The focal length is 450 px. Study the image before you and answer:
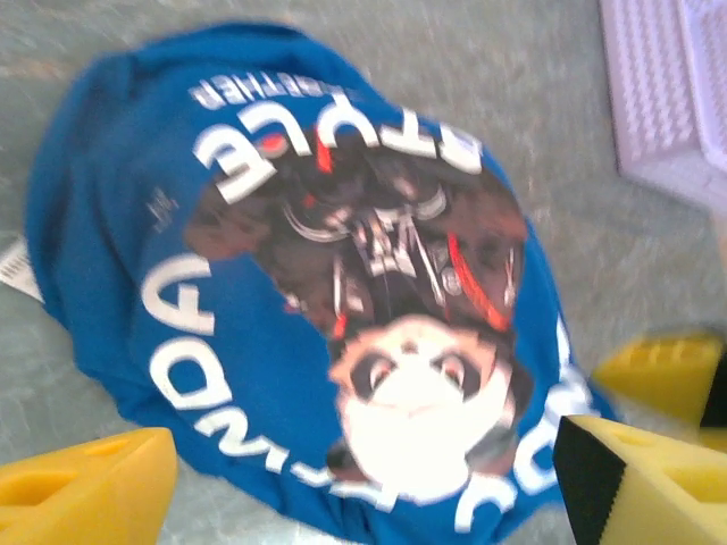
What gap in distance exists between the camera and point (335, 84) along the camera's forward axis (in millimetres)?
285

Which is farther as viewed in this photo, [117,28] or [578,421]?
[117,28]

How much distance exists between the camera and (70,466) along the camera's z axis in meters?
0.070

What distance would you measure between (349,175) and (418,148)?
0.148 ft

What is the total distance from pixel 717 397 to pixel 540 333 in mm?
107

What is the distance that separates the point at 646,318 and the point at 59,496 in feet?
1.717

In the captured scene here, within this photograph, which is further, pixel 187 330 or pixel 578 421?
pixel 187 330

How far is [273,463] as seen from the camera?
186mm

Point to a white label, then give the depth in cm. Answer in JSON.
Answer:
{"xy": [17, 268], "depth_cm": 19.9}

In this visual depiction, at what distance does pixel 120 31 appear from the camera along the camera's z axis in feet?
0.788

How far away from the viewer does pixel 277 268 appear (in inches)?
7.38

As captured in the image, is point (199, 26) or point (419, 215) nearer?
point (419, 215)

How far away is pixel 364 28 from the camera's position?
331 mm

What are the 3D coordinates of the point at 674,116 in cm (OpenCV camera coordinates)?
(30.9, -15.4, 43.2)

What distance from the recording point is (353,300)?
193 mm

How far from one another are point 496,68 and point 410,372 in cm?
33.2

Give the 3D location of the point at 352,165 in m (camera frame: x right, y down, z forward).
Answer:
(-0.003, -0.054, 0.221)

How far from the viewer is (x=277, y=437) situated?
0.179 metres
